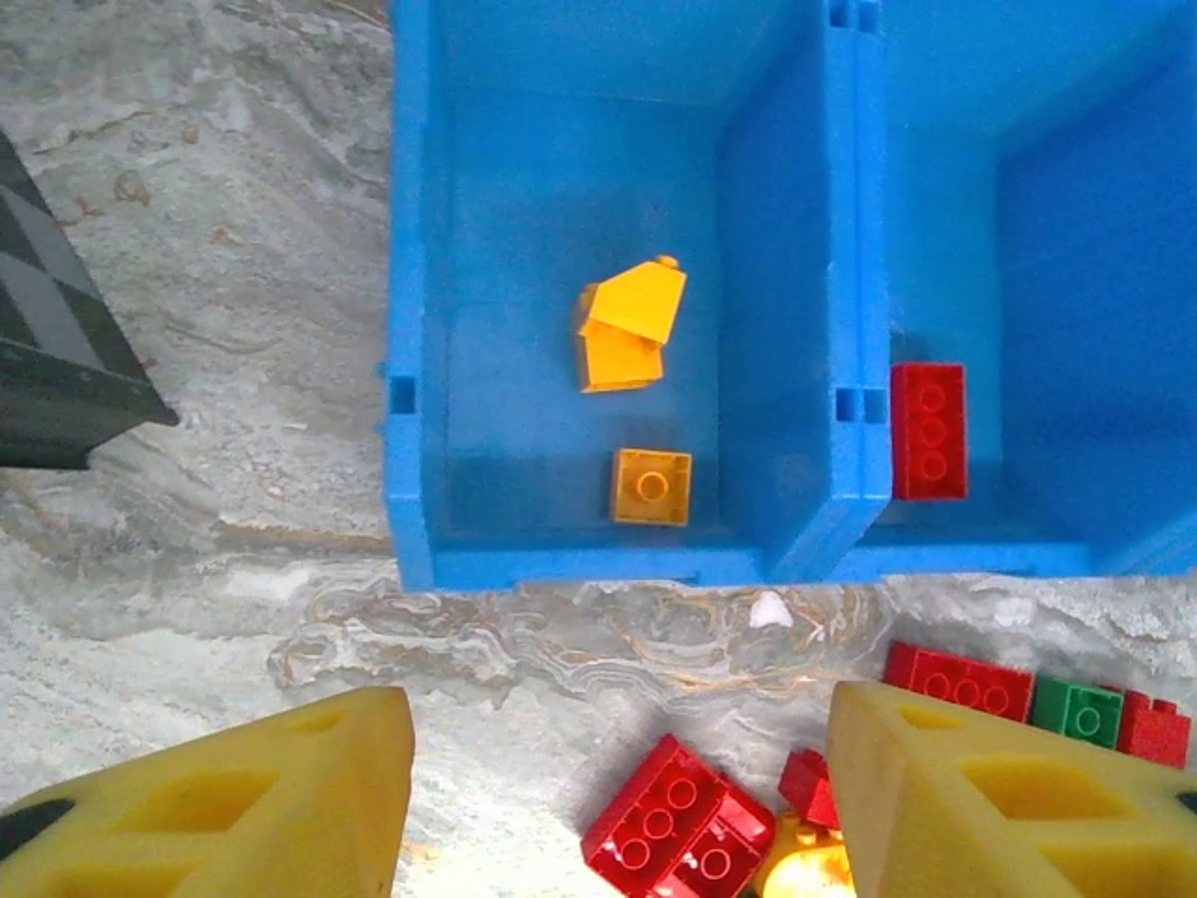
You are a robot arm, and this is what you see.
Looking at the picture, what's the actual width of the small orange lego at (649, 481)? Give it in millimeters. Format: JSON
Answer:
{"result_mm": 34}
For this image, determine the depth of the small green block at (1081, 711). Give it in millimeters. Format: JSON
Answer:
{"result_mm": 355}
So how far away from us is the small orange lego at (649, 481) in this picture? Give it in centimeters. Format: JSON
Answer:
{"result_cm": 32.4}
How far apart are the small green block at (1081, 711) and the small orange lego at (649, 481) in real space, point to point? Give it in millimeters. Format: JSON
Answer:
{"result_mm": 244}
